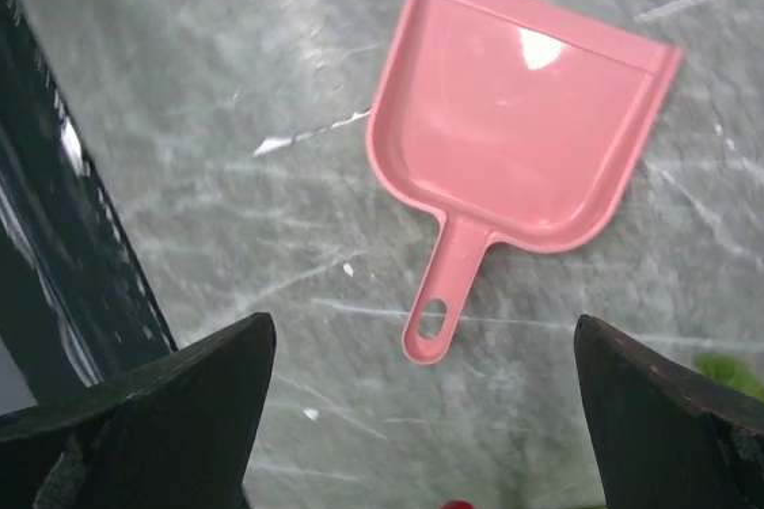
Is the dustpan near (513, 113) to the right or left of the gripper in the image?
right
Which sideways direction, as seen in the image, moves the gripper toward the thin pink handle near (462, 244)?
right
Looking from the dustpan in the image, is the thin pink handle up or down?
down
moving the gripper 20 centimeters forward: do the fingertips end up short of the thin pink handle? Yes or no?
no
